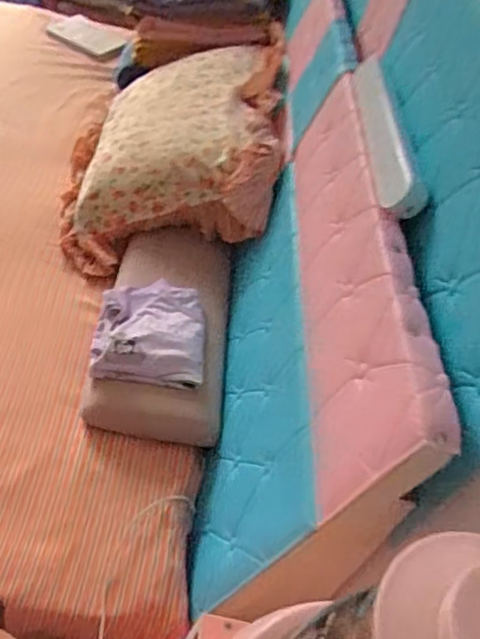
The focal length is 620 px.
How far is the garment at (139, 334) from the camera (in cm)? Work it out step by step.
Edge pixels: (91, 340), (205, 340)
Physical size ≈ 17.3 cm
Size in the image = 205 - 91 = 114 px
Depth = focal length × physical size / size in the image = 620 × 17.3 / 114 = 94.1 cm
